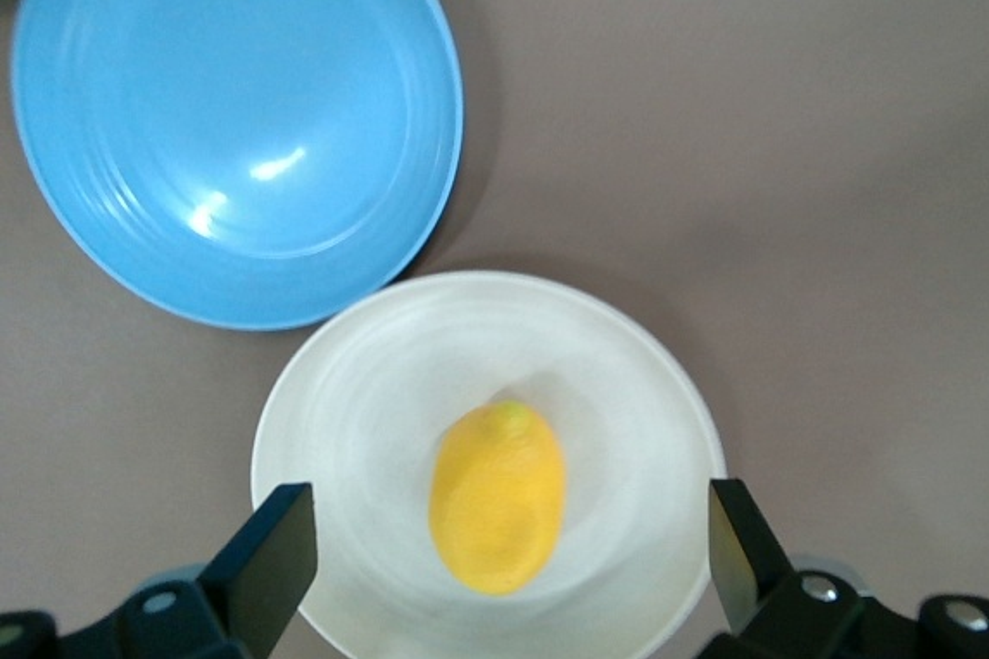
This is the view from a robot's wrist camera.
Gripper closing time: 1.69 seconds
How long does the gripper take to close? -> The gripper takes 1.69 seconds to close.
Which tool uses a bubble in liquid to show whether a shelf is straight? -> A spirit level
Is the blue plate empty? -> Yes, the part of the blue plate in view has nothing on it.
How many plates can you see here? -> Two plates
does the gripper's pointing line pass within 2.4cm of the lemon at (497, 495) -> nope
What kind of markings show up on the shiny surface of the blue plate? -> It has bright white glare streaks and faint circular rings.
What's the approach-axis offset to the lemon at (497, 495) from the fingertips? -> 10.9cm.
